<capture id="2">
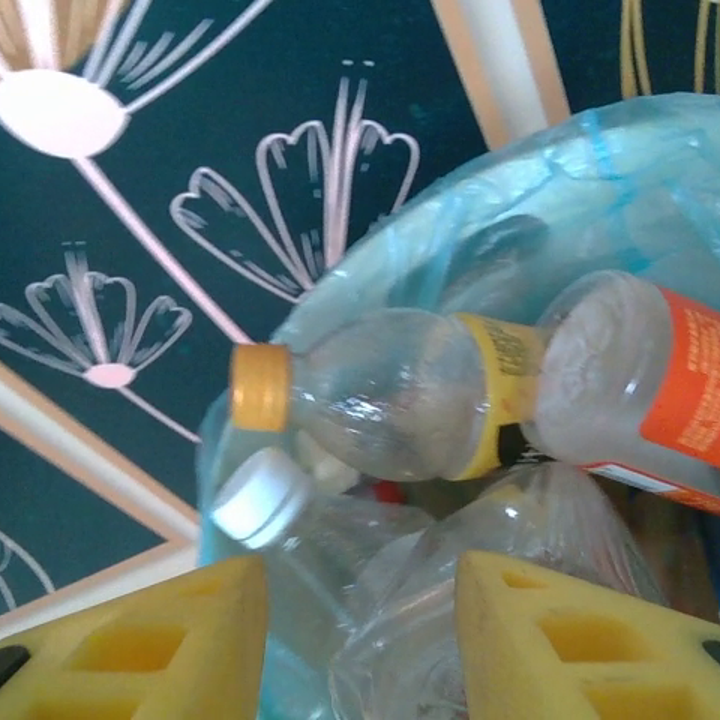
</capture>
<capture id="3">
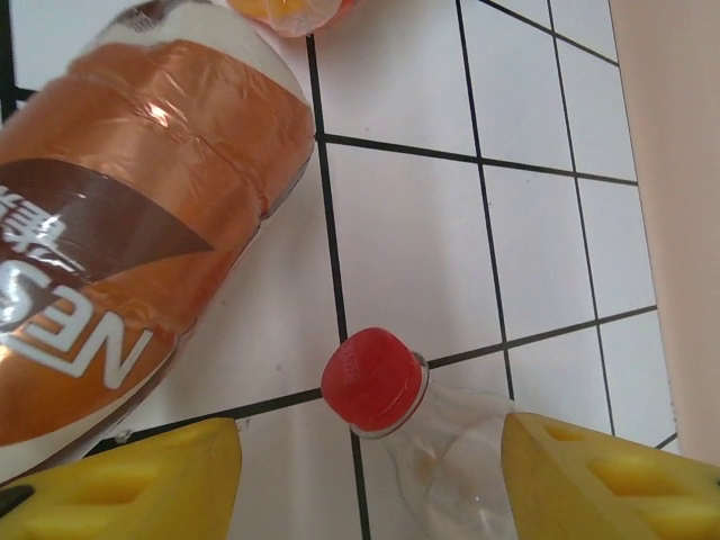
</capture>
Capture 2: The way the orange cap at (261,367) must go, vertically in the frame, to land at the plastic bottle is down.
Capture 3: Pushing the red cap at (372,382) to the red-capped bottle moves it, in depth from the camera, farther
